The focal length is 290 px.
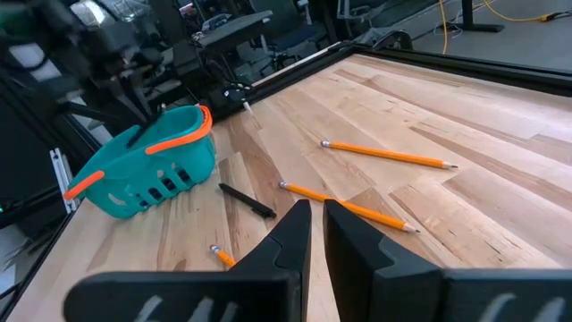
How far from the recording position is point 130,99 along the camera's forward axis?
16.32 inches

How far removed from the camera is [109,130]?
2.434 feet

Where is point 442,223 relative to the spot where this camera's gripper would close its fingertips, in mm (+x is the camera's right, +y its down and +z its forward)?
(125, 35, 145)

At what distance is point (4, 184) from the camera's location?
2.266 feet

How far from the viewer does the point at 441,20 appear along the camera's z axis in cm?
352.4

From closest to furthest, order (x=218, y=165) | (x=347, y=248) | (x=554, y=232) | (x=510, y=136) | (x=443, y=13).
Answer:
1. (x=347, y=248)
2. (x=554, y=232)
3. (x=510, y=136)
4. (x=218, y=165)
5. (x=443, y=13)

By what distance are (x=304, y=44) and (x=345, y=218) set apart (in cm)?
362.2

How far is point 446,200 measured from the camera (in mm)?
272

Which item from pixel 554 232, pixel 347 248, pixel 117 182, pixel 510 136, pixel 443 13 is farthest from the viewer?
pixel 443 13

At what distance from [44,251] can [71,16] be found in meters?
0.401

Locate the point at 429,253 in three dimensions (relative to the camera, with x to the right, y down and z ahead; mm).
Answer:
(115, 75, 236)

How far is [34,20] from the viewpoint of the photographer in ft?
1.071

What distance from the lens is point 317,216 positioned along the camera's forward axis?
0.324 metres

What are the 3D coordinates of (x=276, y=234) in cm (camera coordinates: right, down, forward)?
(-0.3, 1.9, 7.5)

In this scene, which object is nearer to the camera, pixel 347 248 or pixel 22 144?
pixel 347 248

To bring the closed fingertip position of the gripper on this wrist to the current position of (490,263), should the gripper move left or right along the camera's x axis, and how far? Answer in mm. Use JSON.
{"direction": "right", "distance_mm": 138}

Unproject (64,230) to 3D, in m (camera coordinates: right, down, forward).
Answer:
(-0.428, 0.129, 0.544)

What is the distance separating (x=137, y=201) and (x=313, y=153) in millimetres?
292

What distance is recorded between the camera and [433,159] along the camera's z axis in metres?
0.315

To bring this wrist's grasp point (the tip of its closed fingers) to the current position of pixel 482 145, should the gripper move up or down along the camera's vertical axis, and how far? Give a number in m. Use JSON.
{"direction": "up", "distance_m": 0.037}

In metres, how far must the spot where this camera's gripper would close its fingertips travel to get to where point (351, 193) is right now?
0.229

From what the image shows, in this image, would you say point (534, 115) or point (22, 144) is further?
point (22, 144)

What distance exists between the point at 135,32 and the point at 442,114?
1.432 ft

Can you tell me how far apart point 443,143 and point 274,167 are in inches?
9.05

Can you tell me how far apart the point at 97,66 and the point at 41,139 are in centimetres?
40.8

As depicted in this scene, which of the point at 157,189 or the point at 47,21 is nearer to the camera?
the point at 47,21

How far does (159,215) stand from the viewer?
0.455 m
